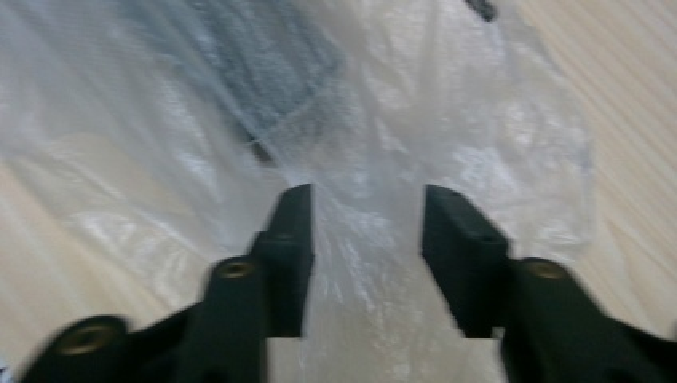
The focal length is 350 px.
Does the dark box seen at x=272, y=64 lie beyond 20 inches of the camera? Answer: nope
Give me the range from the camera to the spot at x=398, y=353. Round it. Answer: roughly 7 inches
3 inches — is the spot at x=273, y=128 closer than that to the camera? Answer: nope
Need depth of the spot at x=162, y=205 from the camera. Round it. Answer: roughly 6 inches
I want to know how far the dark box seen at x=272, y=64 is from the spot at x=158, y=340. Round it. Answer: roughly 6 inches
